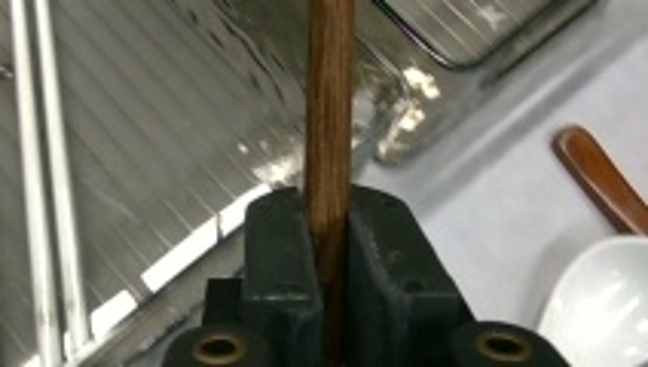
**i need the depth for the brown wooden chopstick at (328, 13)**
10.4 centimeters

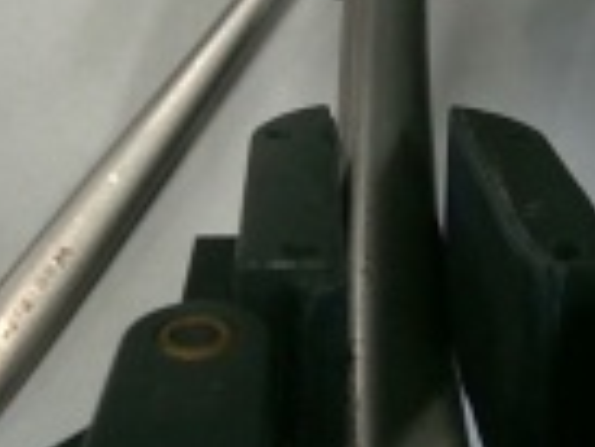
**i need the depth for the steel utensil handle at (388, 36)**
9.3 centimeters

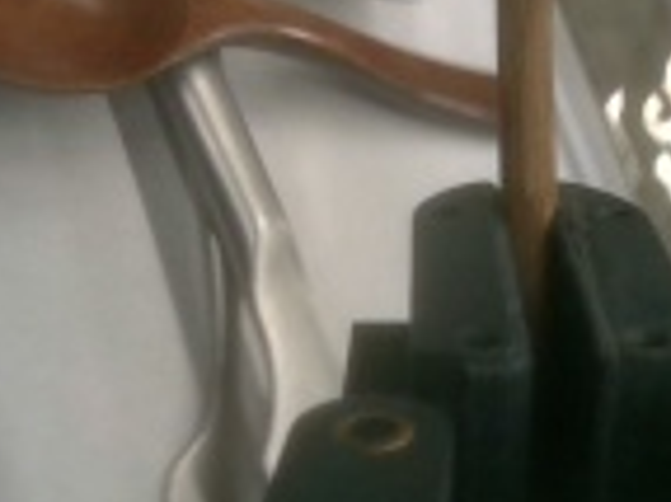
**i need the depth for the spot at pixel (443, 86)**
21.8 centimeters

